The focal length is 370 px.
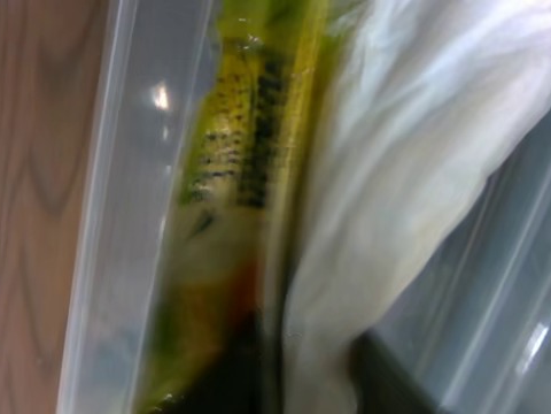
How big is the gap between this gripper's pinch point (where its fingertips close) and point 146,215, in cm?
18.0

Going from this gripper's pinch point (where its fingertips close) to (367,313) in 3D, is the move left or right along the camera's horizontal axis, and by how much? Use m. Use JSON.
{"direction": "right", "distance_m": 0.017}

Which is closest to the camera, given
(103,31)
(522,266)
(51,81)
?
(522,266)

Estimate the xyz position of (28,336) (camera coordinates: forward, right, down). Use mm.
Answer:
(314, -200, 105)

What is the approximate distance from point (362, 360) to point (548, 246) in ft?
0.447

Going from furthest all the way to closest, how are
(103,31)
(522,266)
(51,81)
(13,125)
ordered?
(13,125) > (51,81) > (103,31) > (522,266)

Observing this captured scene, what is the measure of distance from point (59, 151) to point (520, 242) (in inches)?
11.28

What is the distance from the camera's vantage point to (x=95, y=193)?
26.1cm

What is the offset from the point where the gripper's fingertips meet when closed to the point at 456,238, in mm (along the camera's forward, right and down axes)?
(66, 75, -20)

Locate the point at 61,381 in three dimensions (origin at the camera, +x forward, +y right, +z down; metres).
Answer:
(0.307, -0.171, 0.139)

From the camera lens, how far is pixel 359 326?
0.082 m

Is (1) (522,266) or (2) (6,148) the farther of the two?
(2) (6,148)

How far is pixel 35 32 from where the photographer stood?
260 mm

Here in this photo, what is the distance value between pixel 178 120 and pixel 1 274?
8.37 inches

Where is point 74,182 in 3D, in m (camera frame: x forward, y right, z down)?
(0.267, -0.140, -0.017)

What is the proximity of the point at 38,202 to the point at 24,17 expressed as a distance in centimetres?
12.7

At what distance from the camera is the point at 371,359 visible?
6.7 cm

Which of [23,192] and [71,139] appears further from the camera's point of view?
[23,192]

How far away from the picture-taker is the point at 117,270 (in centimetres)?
26.3

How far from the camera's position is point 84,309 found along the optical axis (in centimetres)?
28.3

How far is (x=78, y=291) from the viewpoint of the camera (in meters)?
0.283

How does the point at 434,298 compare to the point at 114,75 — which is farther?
the point at 114,75

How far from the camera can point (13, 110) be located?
27.9 centimetres

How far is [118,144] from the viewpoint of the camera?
9.74 inches

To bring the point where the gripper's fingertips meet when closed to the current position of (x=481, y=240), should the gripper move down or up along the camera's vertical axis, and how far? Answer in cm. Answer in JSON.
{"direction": "up", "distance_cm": 2.0}

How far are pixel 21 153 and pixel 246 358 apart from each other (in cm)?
28.6

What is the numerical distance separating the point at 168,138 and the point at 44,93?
0.106m
